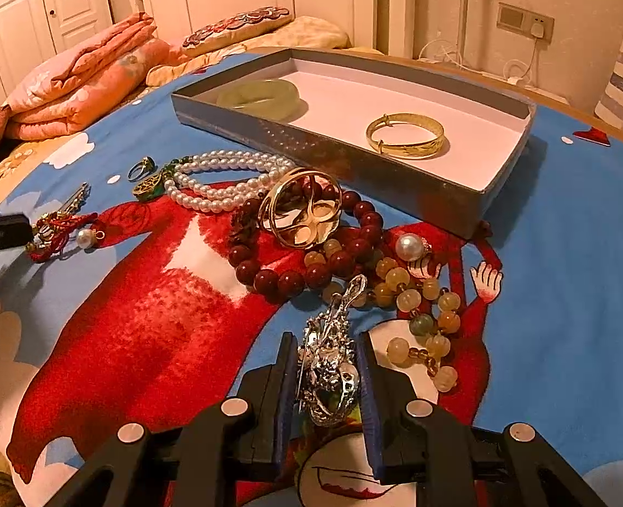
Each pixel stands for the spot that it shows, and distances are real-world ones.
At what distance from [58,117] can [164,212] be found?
102.5 centimetres

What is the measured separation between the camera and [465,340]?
0.417 feet

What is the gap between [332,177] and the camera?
0.675ft

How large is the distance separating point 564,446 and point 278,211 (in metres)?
0.183

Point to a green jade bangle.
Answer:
(261, 94)

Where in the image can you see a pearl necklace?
(222, 179)

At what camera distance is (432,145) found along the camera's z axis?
21.4 cm

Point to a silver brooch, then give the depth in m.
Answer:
(329, 366), 0.111 m

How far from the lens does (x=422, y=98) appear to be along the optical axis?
0.955ft

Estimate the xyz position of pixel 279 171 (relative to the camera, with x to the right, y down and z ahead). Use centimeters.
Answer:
(-2.0, -5.1, 20.7)

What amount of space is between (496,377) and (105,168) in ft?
1.058

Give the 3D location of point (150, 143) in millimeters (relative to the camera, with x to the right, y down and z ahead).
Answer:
(-150, -102, 277)

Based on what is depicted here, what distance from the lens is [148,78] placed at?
3.200ft

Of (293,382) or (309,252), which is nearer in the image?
(293,382)

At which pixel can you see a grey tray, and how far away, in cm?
[463, 209], 15.4 cm

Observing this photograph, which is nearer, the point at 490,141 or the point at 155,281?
the point at 155,281

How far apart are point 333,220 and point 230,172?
0.100m

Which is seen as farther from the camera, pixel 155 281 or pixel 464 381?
pixel 155 281

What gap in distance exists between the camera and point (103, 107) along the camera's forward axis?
2.840 ft

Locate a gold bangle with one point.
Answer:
(406,136)

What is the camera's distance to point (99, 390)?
122mm

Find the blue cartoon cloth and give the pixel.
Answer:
[594, 283]

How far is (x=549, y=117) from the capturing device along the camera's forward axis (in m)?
0.271
